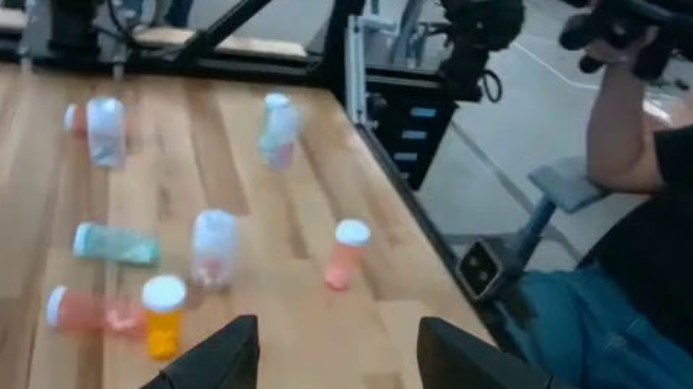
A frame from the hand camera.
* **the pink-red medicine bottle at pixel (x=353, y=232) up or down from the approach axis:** down
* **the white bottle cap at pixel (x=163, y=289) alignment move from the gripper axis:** left: 0.098 meters, then down: 0.063 meters
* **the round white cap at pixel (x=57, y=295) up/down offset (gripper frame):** down: 0.079 meters
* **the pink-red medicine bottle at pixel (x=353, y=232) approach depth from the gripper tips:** 0.261 meters
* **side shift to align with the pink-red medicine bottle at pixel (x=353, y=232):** right: 0.028 meters
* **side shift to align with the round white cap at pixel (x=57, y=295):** left: 0.181 meters
